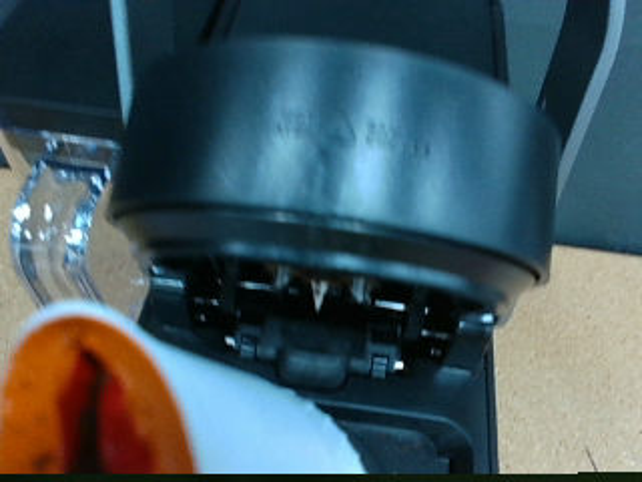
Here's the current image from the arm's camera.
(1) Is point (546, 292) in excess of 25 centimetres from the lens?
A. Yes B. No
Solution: A
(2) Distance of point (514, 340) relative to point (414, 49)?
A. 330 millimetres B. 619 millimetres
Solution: A
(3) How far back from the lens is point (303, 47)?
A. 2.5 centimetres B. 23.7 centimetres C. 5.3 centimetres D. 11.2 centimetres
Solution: D
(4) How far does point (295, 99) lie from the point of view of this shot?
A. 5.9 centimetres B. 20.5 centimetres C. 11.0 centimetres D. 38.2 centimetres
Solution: C
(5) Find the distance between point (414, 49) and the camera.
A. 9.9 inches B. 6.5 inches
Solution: A
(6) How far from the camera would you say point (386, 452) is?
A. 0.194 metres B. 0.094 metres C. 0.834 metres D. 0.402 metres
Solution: A
